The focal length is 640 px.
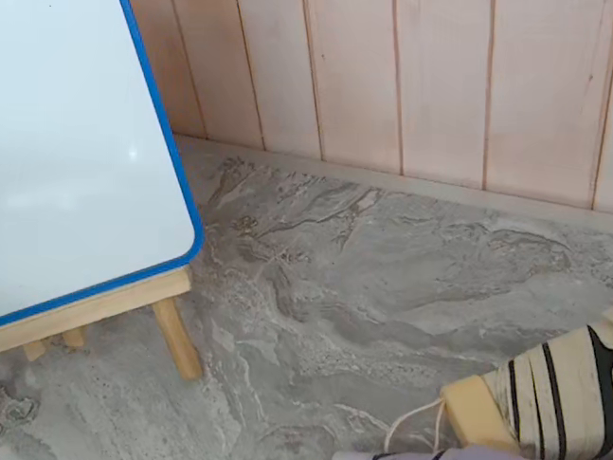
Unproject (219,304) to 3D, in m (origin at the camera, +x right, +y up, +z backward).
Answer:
(-0.075, -0.055, -0.515)

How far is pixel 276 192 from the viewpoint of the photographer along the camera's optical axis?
0.589 m

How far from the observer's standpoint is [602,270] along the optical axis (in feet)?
1.600

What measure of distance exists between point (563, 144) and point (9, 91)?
40.4cm

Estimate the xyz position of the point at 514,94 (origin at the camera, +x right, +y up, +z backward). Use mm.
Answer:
(149, 97, -510)

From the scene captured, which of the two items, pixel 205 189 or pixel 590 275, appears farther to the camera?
pixel 205 189

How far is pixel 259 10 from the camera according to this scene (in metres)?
0.562

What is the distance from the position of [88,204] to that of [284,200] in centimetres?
21.3

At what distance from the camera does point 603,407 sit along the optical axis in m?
0.386

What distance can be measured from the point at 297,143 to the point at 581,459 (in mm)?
359

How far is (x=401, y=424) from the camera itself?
43.3 centimetres

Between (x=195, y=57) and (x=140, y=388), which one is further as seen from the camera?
(x=195, y=57)

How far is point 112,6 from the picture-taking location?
1.209ft

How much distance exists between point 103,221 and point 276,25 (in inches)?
9.84

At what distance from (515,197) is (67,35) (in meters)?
0.365

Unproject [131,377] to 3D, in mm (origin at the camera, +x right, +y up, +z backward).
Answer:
(-139, -105, -484)

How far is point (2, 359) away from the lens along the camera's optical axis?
1.674ft

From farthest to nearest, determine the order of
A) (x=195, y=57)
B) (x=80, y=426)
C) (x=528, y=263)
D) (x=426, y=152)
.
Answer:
(x=195, y=57) → (x=426, y=152) → (x=528, y=263) → (x=80, y=426)

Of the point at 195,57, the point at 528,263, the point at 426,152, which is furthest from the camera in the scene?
the point at 195,57

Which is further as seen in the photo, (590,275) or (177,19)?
(177,19)

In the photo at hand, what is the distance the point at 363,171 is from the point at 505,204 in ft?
0.393

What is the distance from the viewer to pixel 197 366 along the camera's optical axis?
46.9 cm

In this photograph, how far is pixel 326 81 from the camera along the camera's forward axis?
0.579 metres
